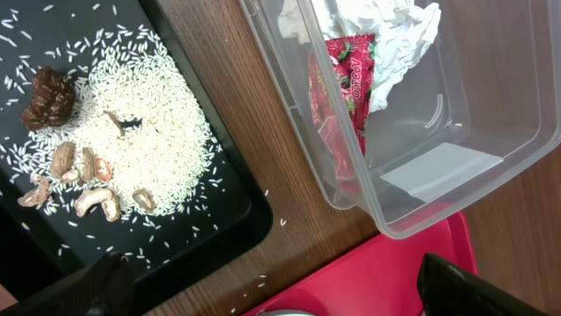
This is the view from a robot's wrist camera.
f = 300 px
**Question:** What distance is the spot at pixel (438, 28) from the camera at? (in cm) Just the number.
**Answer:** 30.7

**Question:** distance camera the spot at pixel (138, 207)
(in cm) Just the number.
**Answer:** 25.3

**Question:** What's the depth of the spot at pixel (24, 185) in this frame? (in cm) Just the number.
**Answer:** 22.5

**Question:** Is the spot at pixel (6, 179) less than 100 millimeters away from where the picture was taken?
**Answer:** no

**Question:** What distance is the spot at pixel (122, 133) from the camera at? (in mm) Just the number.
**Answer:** 239

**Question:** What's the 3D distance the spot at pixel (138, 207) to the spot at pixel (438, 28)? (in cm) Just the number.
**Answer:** 33.6

